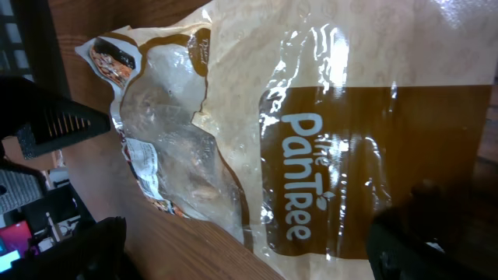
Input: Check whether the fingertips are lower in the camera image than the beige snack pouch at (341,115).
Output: yes
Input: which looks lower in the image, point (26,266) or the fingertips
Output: point (26,266)
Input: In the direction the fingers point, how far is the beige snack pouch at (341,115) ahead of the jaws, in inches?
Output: 0.4 in
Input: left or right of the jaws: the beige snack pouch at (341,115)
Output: right
